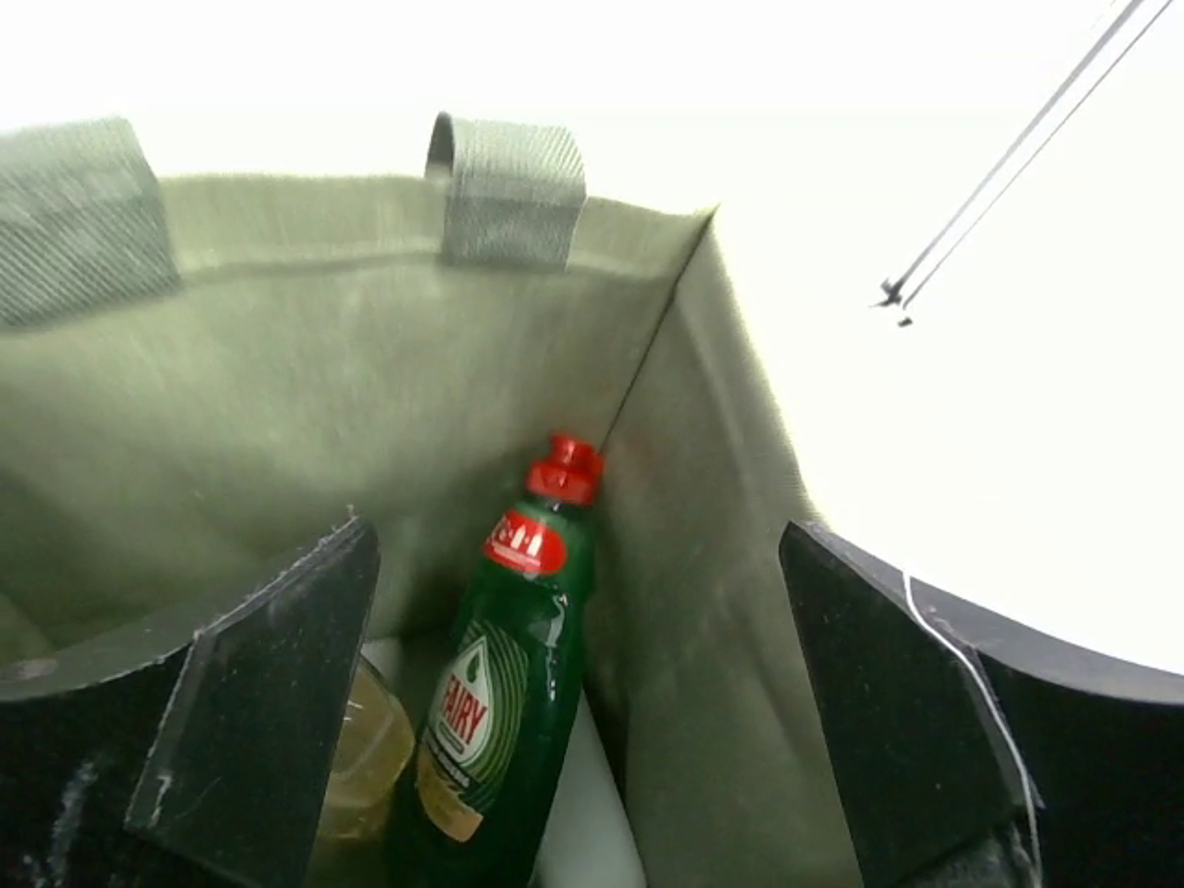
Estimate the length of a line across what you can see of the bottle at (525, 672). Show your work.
Physical size ≈ 5.5 cm
Opposite edges: (455, 653), (580, 688)
Size in the image = √((580 - 455)² + (688 - 653)²) = 130 px
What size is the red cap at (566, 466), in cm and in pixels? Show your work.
Physical size ≈ 2.8 cm
Opposite edges: (558, 500), (574, 437)
Size in the image = √((574 - 558)² + (500 - 437)²) = 65 px
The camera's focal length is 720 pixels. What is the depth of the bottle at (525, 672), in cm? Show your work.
Distance = focal length × physical size / size in the image = 720 × 5.5 / 130 = 30.5 cm
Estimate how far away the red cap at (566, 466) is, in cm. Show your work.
Distance = focal length × physical size / size in the image = 720 × 2.8 / 65 = 31.0 cm
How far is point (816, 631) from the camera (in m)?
0.134
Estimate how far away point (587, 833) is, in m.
0.390
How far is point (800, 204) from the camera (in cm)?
56.0
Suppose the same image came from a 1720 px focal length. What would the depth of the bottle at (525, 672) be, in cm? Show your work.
Distance = focal length × physical size / size in the image = 1720 × 5.5 / 130 = 72.8 cm
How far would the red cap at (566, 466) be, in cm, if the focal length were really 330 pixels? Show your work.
Distance = focal length × physical size / size in the image = 330 × 2.8 / 65 = 14.2 cm
